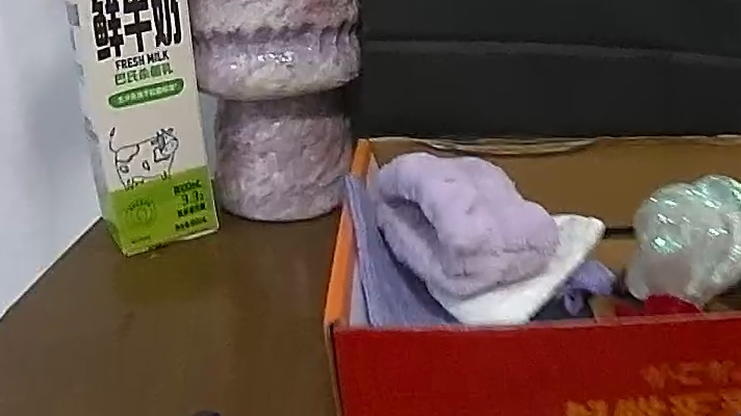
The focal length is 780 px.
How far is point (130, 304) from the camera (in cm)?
42.5
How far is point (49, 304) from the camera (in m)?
0.421
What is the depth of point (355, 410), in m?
0.286
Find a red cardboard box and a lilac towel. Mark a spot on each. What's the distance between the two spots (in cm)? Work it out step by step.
Red cardboard box: pixel (633, 386), depth ~ 29.1 cm
Lilac towel: pixel (454, 216), depth ~ 33.1 cm
Difference across the image ~ 9.6 cm
Depth difference = 33.1 - 29.1 = 4.0 cm
Total distance = sqrt(difference across the image**2 + depth difference**2) = sqrt(9.6**2 + 4.0**2) = 10.4 cm
